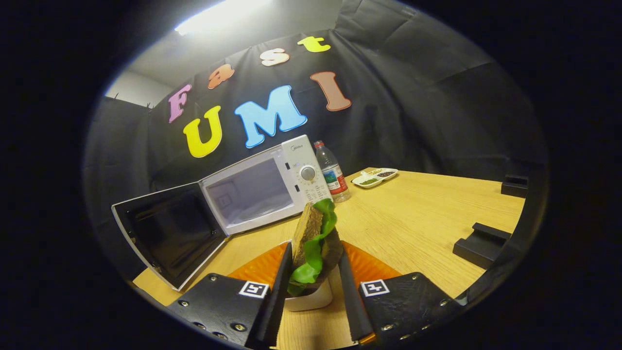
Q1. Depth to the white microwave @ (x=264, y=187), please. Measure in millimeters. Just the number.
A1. 481

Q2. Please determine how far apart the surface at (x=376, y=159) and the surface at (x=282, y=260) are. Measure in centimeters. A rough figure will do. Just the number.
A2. 83

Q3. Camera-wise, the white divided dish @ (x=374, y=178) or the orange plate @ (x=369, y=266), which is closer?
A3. orange plate

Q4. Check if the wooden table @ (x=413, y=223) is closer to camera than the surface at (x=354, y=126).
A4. yes

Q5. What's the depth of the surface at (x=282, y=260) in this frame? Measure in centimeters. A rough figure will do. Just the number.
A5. 10

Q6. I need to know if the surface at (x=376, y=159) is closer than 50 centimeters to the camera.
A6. no

